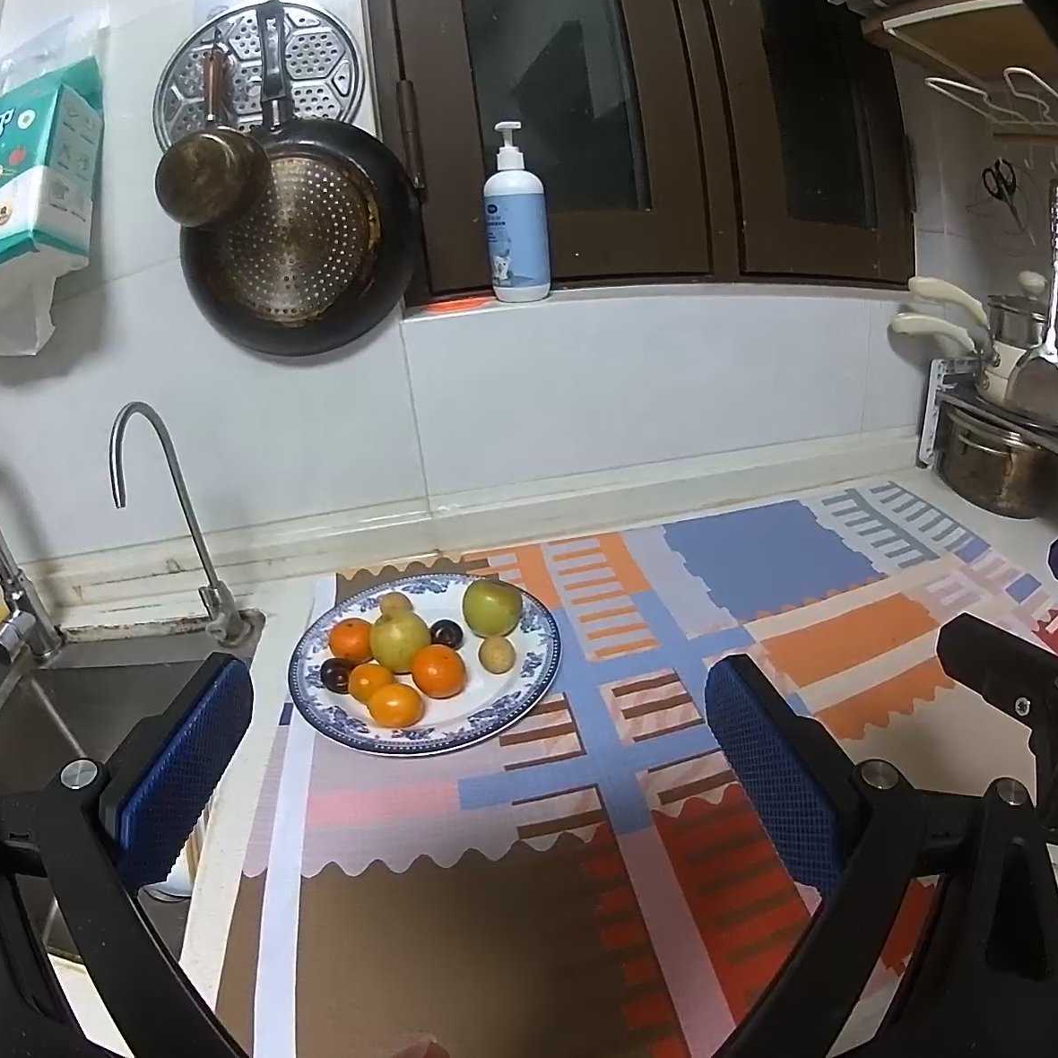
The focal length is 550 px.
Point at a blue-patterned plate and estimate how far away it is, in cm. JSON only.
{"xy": [492, 699], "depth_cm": 37.9}
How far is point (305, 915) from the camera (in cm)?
23.4
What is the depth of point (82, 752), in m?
0.369
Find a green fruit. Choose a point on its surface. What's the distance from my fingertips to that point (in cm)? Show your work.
Where the fingertips would meet: at (477, 645), depth ≈ 13.1 cm
Green fruit: at (492, 602), depth ≈ 43.2 cm
Forward = object depth - fingertip depth = 43.2 - 13.1 = 30.1 cm
Right of the fingertips ≈ 1.1 cm
Down from the fingertips ≈ 4.5 cm
Straight-line distance = sqrt(forward^2 + right^2 + down^2) = sqrt(30.1^2 + 1.1^2 + 4.5^2) = 30.5 cm
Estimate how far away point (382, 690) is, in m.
0.368
